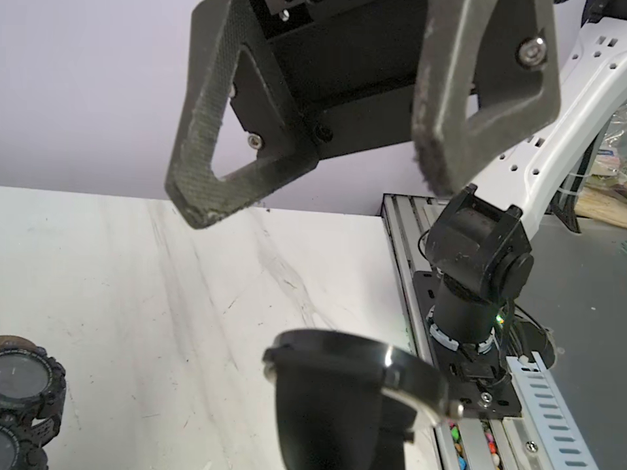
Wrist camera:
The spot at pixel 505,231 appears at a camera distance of 37cm.
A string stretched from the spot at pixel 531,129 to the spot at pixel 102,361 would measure 42cm.
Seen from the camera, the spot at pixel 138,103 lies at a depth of 68cm.
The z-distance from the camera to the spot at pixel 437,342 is 45cm.
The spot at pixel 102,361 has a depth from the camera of 42cm.
